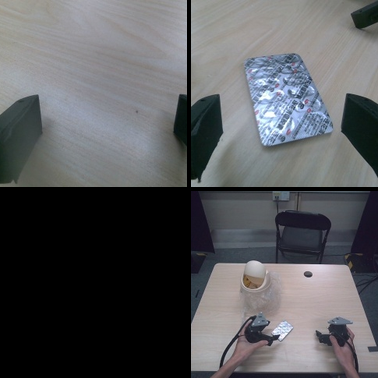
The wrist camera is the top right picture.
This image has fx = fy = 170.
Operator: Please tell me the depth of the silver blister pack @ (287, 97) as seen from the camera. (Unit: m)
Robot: 0.140 metres.
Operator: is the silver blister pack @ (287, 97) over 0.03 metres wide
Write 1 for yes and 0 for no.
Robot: 1
